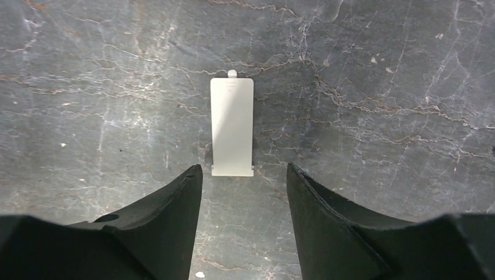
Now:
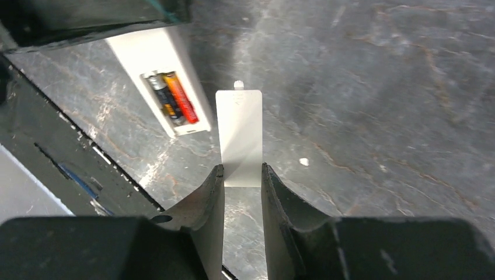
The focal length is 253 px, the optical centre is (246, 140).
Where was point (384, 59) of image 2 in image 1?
[223, 182]
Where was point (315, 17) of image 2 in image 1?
[147, 164]
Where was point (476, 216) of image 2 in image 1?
hidden
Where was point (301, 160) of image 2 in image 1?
[197, 274]
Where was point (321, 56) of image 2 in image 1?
hidden
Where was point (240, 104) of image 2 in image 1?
moved
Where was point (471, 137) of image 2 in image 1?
hidden
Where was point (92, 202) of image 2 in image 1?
out of view
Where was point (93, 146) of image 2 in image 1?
out of view
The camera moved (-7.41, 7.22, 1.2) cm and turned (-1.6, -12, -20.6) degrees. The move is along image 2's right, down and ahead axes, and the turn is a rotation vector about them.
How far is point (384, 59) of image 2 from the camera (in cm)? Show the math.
In image 1: (223, 182)
Lens distortion: small
Without the rotation = (223, 182) rotated by (1.6, 12, 20.6) degrees = (263, 174)
Shift in x = 263 - 384 = -121 px
Pixels from centre = 263 - 246 = 17 px
Depth = (focal length * move right - pixels from centre * move ahead) / shift = (253 * (-7.41) - 17 * 1.2) / (-121) = (-1874.73 - 20.4) / (-121) = -1895.13 / (-121) = 15.7 cm
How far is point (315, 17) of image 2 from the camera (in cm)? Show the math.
In image 1: (147, 164)
Lens distortion: small
Without the rotation = (147, 164) rotated by (1.6, 12, 20.6) degrees = (203, 131)
Shift in y = 131 - 17 = 114 px
Pixels from centre = 131 - 140 = -9 px
Depth = (focal length * move down - pixels from centre * move ahead) / shift = (253 * 7.22 - (-9) * 1.2) / 114 = (1826.66 - (-10.8)) / 114 = 1837.46 / 114 = 16.1 cm
